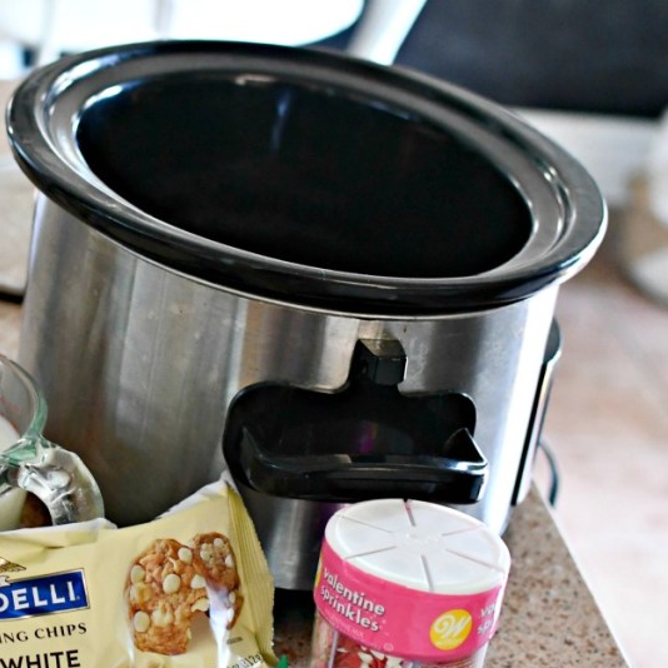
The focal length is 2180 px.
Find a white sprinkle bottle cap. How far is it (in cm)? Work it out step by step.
Location: (419, 546)
Endpoints: (328, 526), (508, 566)
Size in pixels = sqrt((508 - 328)^2 + (566 - 526)^2) = 184 px
True size: about 7.4 cm
Depth = focal length * true size / size in pixels = 2180 * 7.4 / 184 = 87.7 cm
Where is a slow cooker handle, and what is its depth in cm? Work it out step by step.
Location: (357, 435)
Endpoints: (224, 433), (474, 440)
Size in pixels = sqrt((474 - 224)^2 + (440 - 433)^2) = 250 px
True size: about 10.9 cm
Depth = focal length * true size / size in pixels = 2180 * 10.9 / 250 = 95.0 cm
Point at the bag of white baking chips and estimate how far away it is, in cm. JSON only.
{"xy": [56, 626], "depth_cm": 90.0}
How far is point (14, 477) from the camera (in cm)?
92.6
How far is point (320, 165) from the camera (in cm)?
113.8
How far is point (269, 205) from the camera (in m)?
1.153
